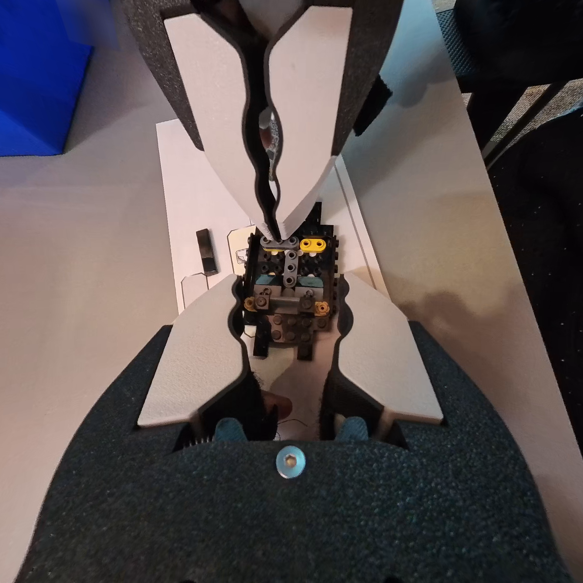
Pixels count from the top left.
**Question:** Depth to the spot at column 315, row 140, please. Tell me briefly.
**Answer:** Its depth is about 9.9 centimetres.

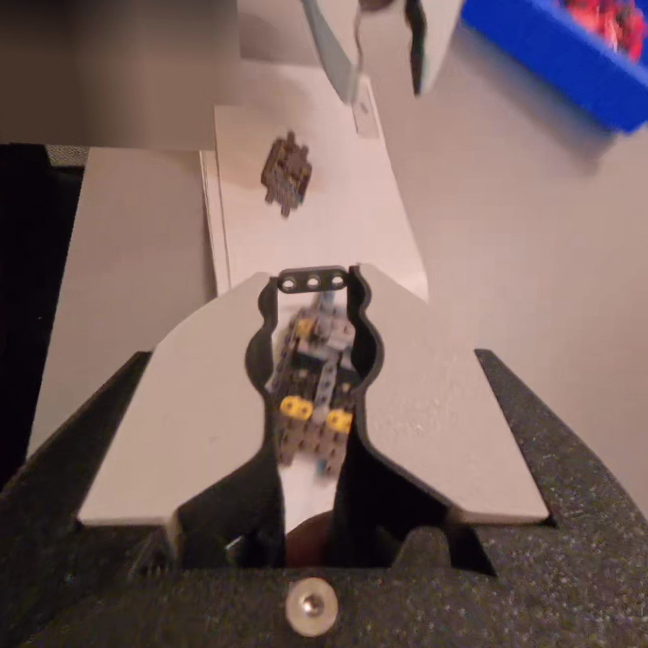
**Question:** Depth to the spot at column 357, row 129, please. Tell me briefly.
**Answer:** Its depth is about 30.3 centimetres.

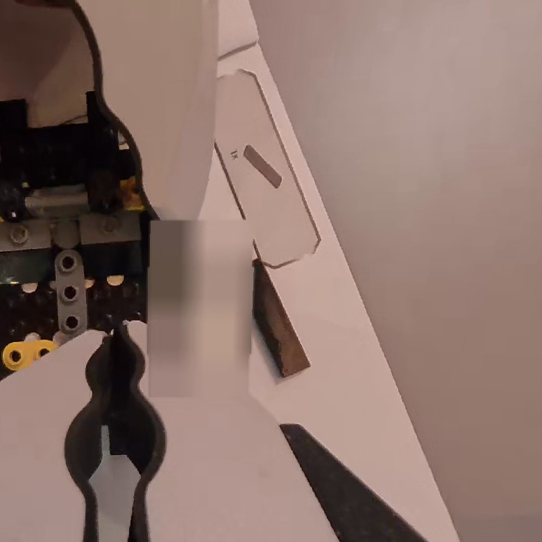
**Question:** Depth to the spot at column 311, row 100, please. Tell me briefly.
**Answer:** Its depth is about 17.5 centimetres.

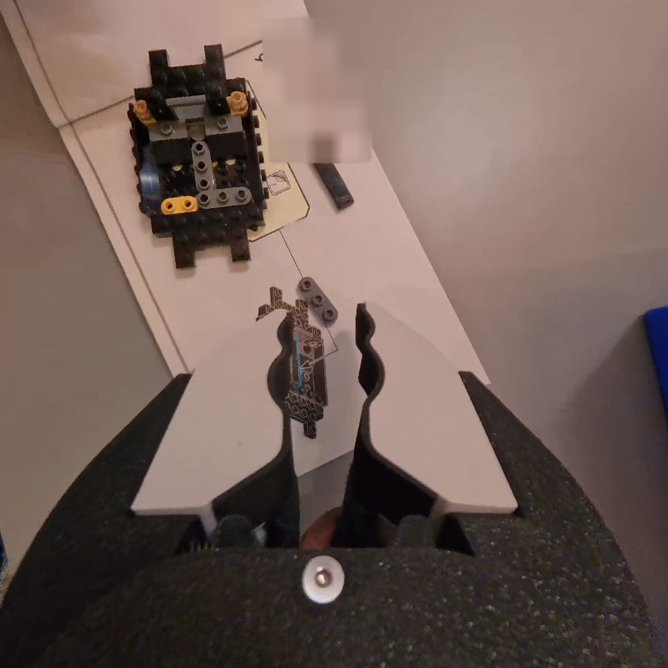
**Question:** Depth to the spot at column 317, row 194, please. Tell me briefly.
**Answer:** Its depth is about 16.4 centimetres.

